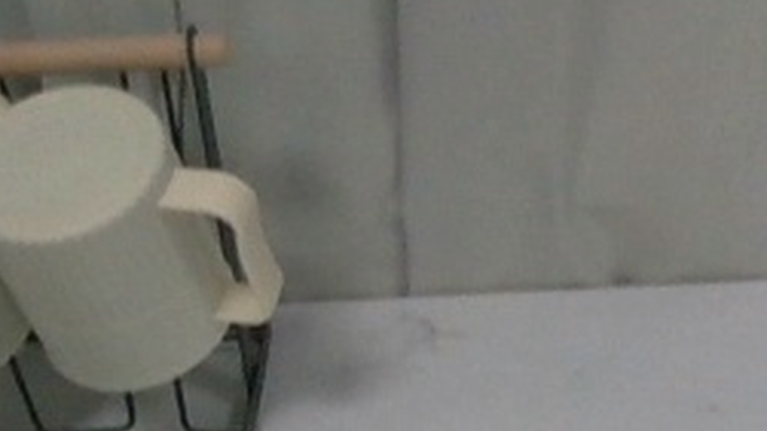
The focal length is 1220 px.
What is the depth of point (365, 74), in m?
0.566
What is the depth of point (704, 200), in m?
0.621
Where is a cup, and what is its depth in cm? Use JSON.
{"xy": [90, 218], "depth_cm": 41.7}
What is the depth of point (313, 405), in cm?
56.8
